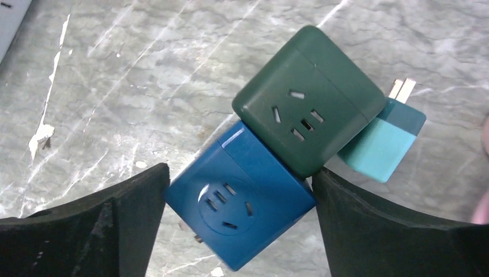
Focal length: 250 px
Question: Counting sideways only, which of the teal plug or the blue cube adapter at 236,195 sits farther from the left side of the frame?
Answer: The teal plug

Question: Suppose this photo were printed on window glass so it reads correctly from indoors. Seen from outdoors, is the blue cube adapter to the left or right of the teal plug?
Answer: Right

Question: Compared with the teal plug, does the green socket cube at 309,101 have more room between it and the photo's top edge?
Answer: No

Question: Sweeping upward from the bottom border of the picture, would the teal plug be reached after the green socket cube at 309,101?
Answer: No

